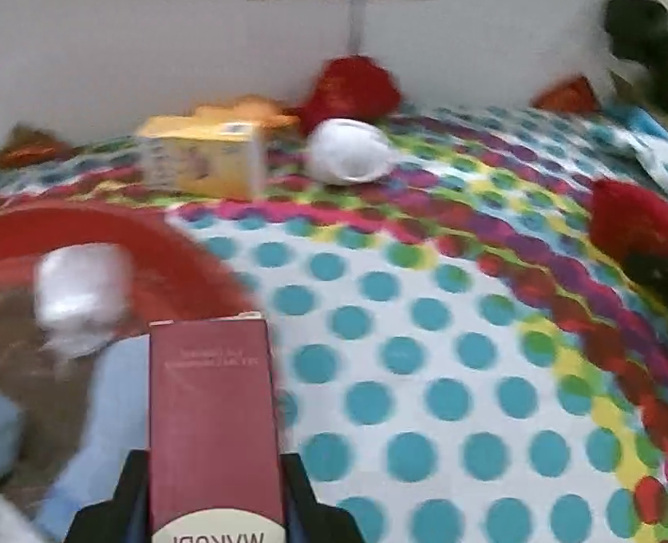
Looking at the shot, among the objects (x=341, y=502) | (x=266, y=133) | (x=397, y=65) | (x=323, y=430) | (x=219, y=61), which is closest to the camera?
(x=341, y=502)

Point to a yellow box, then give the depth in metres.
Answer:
(206, 159), 0.317 metres

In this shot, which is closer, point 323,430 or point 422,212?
point 323,430

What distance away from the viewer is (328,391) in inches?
8.95

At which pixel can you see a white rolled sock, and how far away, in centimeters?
(349, 151), 32.9 centimeters

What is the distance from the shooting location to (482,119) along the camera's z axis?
18.06 inches

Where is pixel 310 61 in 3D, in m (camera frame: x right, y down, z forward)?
(-0.012, -0.191, 0.421)

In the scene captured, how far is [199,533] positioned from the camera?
83 mm

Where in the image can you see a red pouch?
[353,87]

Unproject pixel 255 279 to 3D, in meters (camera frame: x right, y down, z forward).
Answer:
(-0.045, 0.004, 0.282)

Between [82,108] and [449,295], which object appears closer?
[449,295]

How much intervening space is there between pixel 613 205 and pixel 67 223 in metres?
0.362

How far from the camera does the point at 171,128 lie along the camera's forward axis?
31.8cm

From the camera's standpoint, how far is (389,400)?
0.226 meters

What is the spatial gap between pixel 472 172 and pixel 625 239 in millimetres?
135

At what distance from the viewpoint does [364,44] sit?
0.420 m

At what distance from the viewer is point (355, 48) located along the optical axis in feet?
1.380

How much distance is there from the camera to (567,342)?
25.9 cm

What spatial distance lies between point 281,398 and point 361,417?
1.53 inches

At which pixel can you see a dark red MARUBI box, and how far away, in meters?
(214,446), 0.093 meters

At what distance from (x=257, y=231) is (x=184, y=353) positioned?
0.707ft
